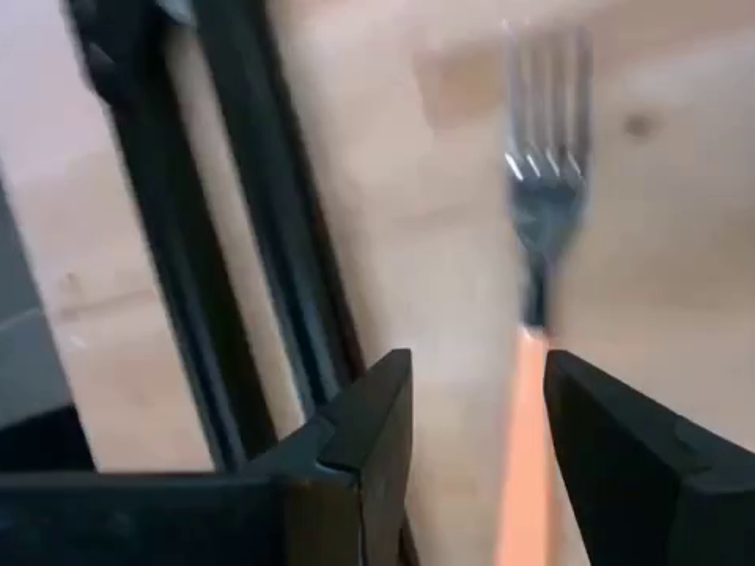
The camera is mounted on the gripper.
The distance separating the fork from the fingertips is 10.6 centimeters.
